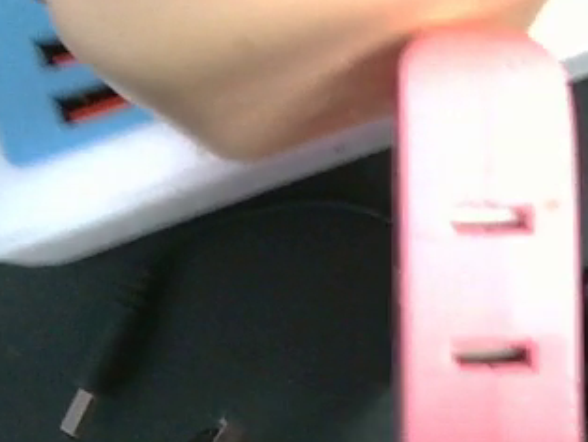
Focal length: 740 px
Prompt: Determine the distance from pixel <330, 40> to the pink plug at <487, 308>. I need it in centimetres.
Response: Roughly 3.1 centimetres.

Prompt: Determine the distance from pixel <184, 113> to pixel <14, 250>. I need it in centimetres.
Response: Roughly 5.5 centimetres.

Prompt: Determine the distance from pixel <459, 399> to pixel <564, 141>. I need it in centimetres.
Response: Roughly 2.8 centimetres.

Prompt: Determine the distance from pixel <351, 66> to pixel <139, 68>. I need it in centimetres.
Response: Roughly 2.5 centimetres.

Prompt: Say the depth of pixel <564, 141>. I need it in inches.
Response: Roughly 2.8 inches.

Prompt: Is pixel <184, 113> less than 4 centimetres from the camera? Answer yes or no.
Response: No.

